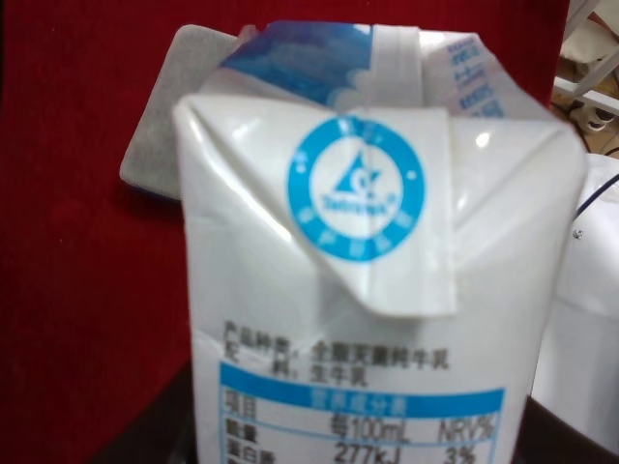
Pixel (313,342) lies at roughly 6.6 cm from the camera.
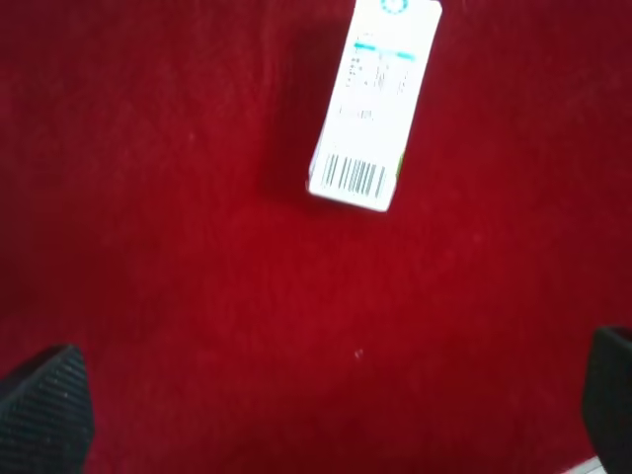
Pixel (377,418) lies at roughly 37.2 cm from the camera.
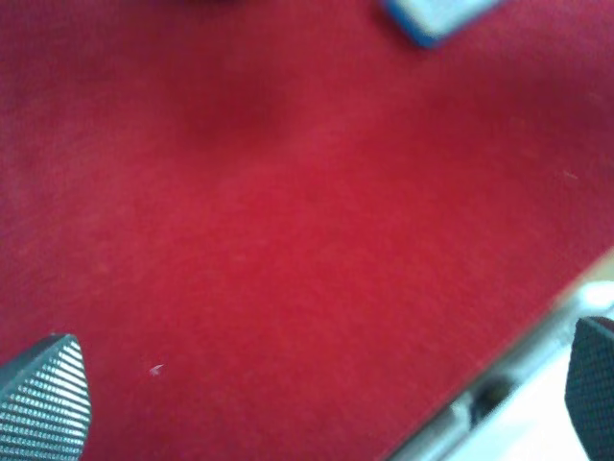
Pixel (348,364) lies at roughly 36.4 cm from the camera.
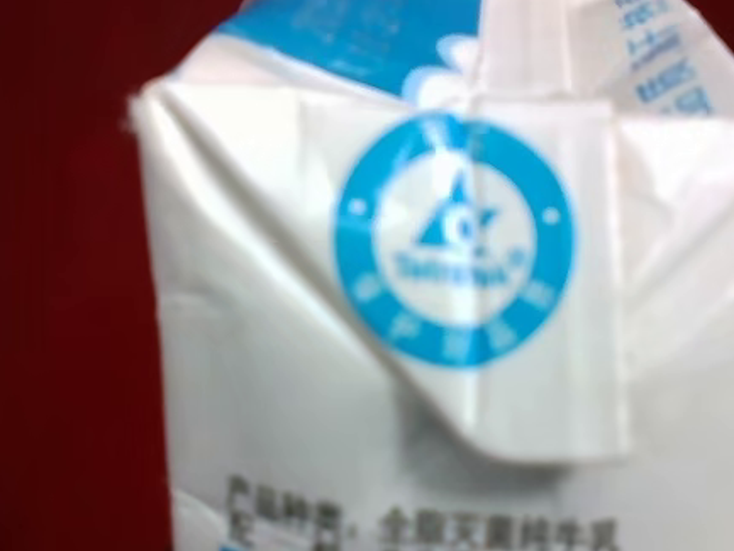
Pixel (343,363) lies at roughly 6.5 cm from the camera.
